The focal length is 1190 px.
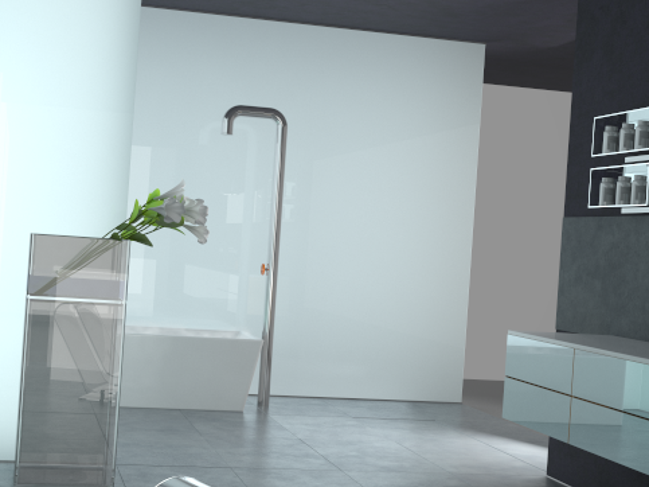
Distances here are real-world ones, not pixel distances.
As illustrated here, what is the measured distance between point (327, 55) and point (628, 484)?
6.04 metres

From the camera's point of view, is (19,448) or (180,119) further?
(180,119)

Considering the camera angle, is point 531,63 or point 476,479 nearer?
point 476,479

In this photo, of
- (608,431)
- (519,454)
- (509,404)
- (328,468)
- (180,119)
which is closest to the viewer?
(608,431)

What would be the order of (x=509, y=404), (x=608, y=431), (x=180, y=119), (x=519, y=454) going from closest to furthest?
(x=608, y=431) → (x=509, y=404) → (x=519, y=454) → (x=180, y=119)

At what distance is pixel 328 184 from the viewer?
12.1 meters

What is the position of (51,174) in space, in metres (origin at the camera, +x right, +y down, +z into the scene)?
(-1.78, -0.45, 7.71)

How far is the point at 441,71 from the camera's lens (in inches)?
489

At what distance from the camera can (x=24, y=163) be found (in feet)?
25.2

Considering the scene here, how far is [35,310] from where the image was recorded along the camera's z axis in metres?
6.93

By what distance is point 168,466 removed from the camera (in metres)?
7.94

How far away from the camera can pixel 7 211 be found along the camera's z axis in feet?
25.1

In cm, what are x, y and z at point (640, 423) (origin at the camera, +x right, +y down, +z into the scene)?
(156, 89, 596)

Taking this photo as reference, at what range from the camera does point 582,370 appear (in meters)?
6.58

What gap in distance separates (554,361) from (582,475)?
1.51m

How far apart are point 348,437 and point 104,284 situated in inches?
132

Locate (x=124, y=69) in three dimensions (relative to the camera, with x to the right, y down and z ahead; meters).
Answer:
(-1.32, -1.15, 7.82)

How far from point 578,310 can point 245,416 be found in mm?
3467

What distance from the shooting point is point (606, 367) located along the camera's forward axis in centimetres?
632

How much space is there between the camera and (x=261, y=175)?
1196 centimetres

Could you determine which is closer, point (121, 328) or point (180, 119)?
point (121, 328)

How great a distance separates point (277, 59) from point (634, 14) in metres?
4.88

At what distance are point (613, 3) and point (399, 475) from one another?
138 inches
